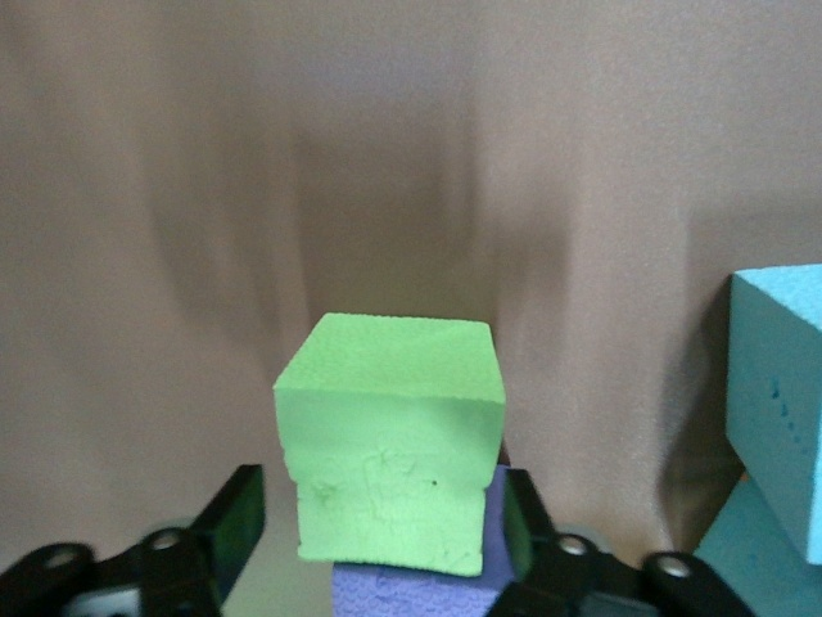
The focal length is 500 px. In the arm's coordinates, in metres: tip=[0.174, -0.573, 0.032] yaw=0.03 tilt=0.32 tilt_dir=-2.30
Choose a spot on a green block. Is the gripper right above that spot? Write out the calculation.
Green block: at (389, 401)
Going straight down, the gripper lands at: (383, 502)
Offset right in the picture ≈ 0.009 m
Offset up in the picture ≈ 0.049 m
Picture right, in the arm's axes = (cos(yaw), sin(yaw)) = (cos(0.03), sin(0.03)) = (1.000, 0.030)
Picture up, in the arm's axes = (-sin(yaw), cos(yaw)) = (-0.030, 1.000)
Move = offset right × picture right + offset up × picture up = 0.009 × (1.000, 0.030) + 0.049 × (-0.030, 1.000) = (0.008, 0.049) m
Target = tip + move = (0.174, -0.573) + (0.008, 0.049) = (0.182, -0.524) m
Distance to move = √(0.008² + 0.049²) = 0.050 m
Lined up (within 0.02 m)? 0.050 ≥ 0.02, so no
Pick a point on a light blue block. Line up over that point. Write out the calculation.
Light blue block: at (775, 363)
Going straight down, the gripper lands at: (383, 502)
Offset right in the picture ≈ 0.109 m
Offset up in the picture ≈ 0.055 m
Picture right, in the arm's axes = (cos(yaw), sin(yaw)) = (cos(0.03), sin(0.03)) = (1.000, 0.030)
Picture up, in the arm's axes = (-sin(yaw), cos(yaw)) = (-0.030, 1.000)
Move = offset right × picture right + offset up × picture up = 0.109 × (1.000, 0.030) + 0.055 × (-0.030, 1.000) = (0.107, 0.058) m
Target = tip + move = (0.174, -0.573) + (0.107, 0.058) = (0.281, -0.515) m
Distance to move = √(0.107² + 0.058²) = 0.122 m
Lined up before the move (within 0.02 m)? 0.122 ≥ 0.02, so no
